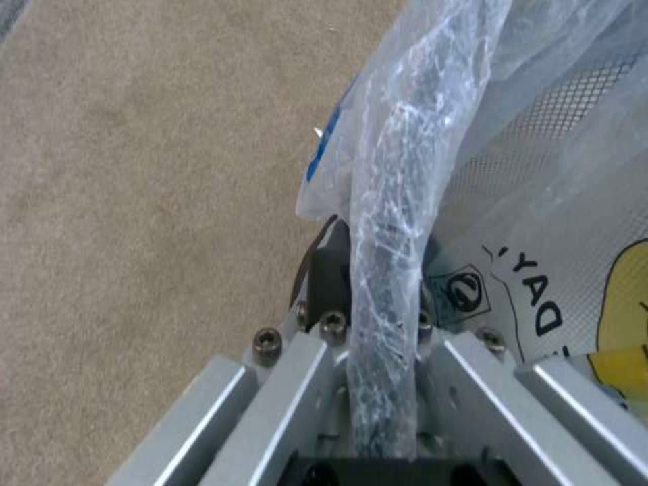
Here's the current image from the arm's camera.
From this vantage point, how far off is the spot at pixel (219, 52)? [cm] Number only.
50.1
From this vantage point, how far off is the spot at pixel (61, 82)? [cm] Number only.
46.7
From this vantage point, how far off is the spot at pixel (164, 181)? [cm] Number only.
44.5
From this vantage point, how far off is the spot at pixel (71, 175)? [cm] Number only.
43.6
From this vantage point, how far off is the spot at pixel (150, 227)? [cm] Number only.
42.8
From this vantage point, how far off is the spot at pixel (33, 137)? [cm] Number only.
44.4
